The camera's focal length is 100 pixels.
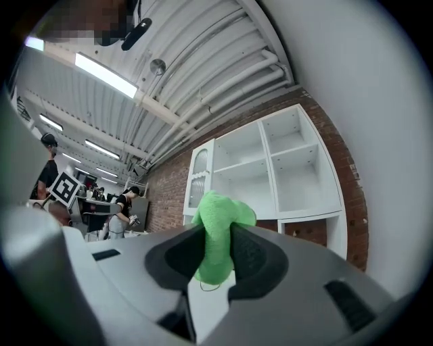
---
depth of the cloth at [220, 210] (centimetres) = 9.8
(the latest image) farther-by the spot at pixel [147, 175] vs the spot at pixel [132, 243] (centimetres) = 351.4
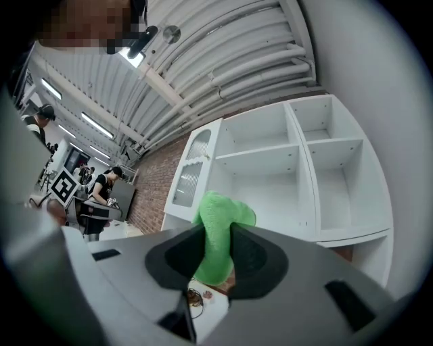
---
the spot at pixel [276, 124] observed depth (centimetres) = 57.4
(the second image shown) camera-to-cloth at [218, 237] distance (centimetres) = 9.3
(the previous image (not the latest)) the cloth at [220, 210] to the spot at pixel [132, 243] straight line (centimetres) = 7.8
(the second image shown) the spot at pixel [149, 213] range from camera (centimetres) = 129.4
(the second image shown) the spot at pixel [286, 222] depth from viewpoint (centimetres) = 42.0
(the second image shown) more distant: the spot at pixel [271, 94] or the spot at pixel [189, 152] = spot at pixel [271, 94]
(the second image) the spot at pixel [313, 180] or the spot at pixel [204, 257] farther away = spot at pixel [313, 180]
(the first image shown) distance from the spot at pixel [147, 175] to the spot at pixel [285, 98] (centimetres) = 455.6
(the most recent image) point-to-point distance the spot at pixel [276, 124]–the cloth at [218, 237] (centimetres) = 71.8
